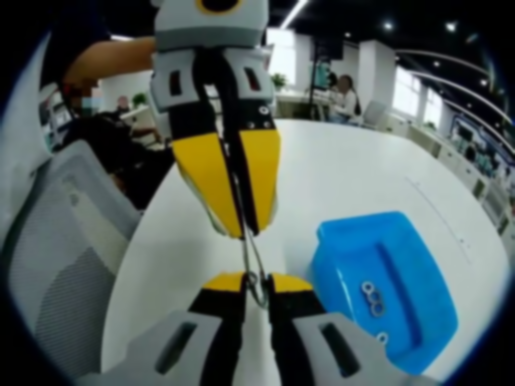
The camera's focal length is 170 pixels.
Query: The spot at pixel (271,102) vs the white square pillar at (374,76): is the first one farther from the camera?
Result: no
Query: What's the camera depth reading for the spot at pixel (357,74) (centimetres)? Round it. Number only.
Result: 301
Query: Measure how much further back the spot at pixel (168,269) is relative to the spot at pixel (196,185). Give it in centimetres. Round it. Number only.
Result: 9
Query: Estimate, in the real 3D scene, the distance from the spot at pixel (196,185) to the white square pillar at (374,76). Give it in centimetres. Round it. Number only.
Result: 437
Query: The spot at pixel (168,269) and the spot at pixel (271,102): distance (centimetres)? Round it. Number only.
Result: 18
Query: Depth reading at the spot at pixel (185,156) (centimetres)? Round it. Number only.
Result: 7
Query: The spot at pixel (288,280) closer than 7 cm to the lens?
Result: no
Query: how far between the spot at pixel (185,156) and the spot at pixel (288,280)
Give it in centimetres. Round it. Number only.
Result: 9
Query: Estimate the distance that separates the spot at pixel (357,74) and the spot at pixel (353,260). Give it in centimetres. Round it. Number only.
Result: 495
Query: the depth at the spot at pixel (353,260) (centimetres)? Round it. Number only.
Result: 16
